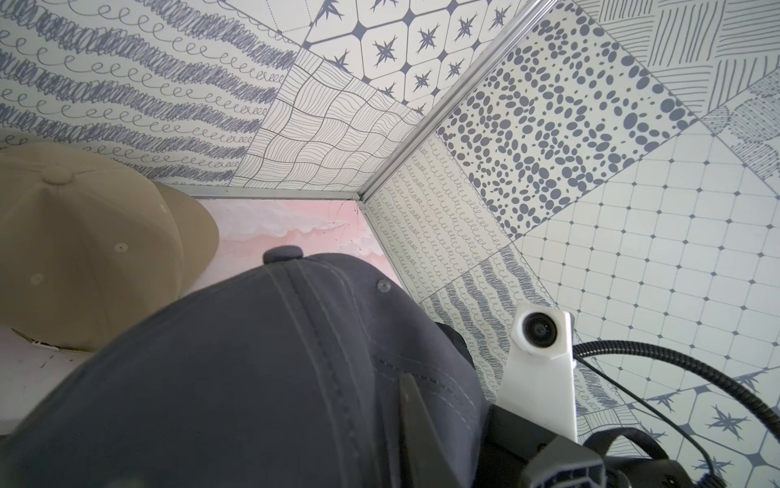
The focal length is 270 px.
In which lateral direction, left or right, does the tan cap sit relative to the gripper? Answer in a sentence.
For alignment with the tan cap, the direction of travel is left.
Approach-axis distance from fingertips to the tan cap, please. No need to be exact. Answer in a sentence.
In the pointing direction, the distance still to close between the jaws and the tan cap is 15 centimeters.
